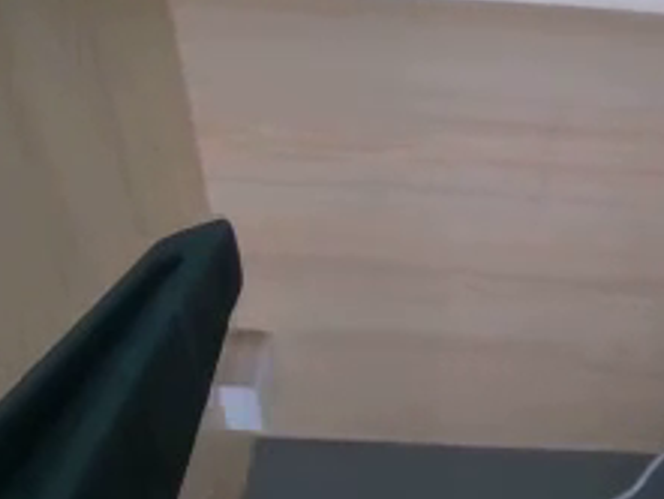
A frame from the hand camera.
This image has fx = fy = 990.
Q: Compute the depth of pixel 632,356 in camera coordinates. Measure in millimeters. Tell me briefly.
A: Pixel 632,356 is at a depth of 1106mm.
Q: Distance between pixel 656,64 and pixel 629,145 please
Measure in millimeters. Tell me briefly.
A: Going straight from pixel 656,64 to pixel 629,145 covers 90mm.
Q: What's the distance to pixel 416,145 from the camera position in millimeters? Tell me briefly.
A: Measured from the camera, pixel 416,145 is 951mm away.
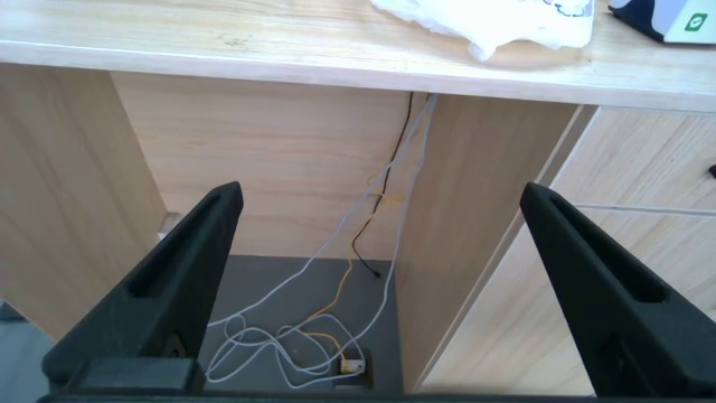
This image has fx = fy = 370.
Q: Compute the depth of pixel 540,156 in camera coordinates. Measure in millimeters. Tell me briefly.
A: Pixel 540,156 is at a depth of 420mm.
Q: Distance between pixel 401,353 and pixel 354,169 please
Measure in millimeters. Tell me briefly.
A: Going straight from pixel 401,353 to pixel 354,169 covers 561mm.
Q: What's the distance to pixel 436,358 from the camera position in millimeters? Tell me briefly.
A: Measured from the camera, pixel 436,358 is 767mm away.
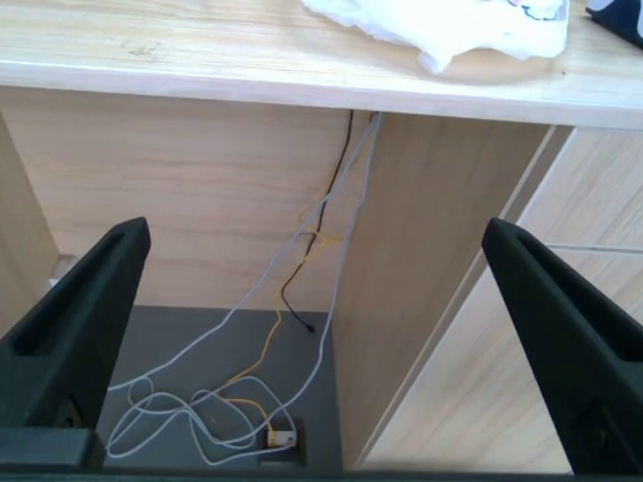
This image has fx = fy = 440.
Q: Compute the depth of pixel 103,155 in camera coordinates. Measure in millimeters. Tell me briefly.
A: Pixel 103,155 is at a depth of 900mm.
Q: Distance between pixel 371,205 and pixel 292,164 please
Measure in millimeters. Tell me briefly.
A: Going straight from pixel 371,205 to pixel 292,164 covers 187mm.
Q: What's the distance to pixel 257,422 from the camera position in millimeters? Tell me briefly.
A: Measured from the camera, pixel 257,422 is 1082mm away.
